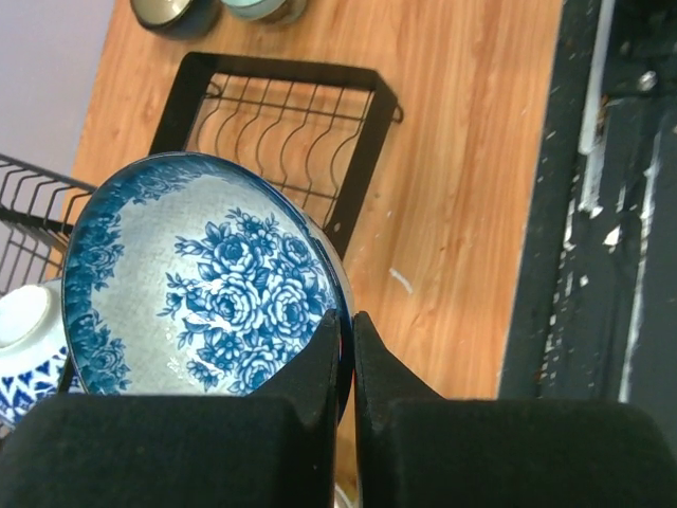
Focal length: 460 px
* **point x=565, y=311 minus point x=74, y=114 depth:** -352mm
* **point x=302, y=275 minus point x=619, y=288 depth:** -197mm
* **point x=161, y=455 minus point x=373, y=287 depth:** -447mm
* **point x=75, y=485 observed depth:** 30mm
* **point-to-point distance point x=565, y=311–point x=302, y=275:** 305mm
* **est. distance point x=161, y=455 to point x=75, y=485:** 6mm
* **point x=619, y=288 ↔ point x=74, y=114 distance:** 802mm
